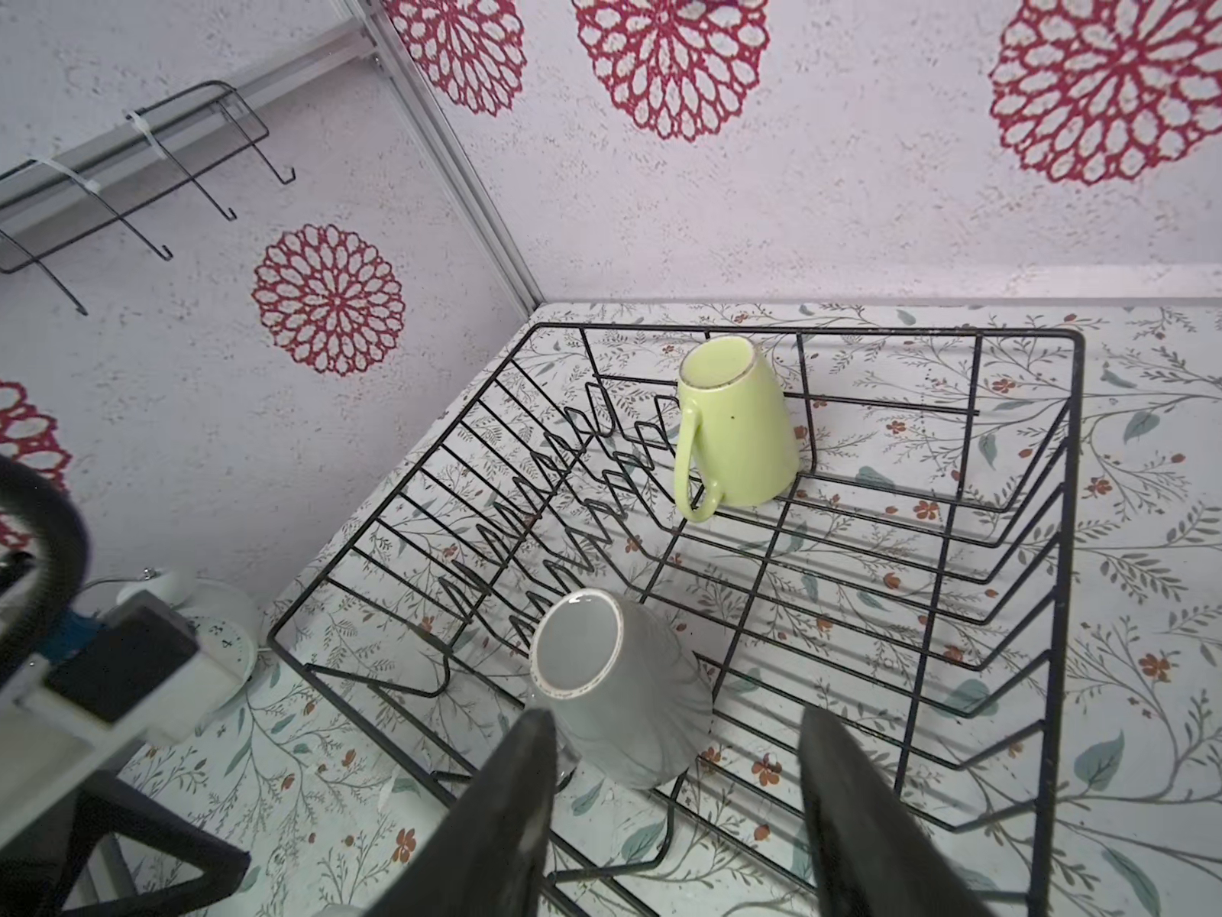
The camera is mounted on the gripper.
Centring the dish rack at <874, 597> horizontally in the photo means moving it to the left.
Vertical direction in the photo, the dish rack at <874, 597> to the yellow-green mug: up.
